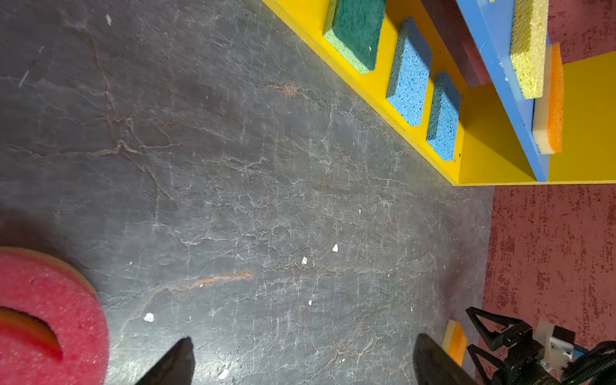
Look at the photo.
I need to know if point column 176, row 367 is closer than 0.14m to the camera. Reply YES or NO.
Answer:
YES
From this vantage point, how far off is point column 511, row 133?
Answer:
Maybe 0.489m.
Verify: point column 63, row 42 has smaller depth from the camera than point column 256, row 103. Reply YES or NO.
Answer:
YES
Estimate how far from the lens point column 57, row 109 is.
Answer:
Point column 57, row 109 sits about 0.150m away.
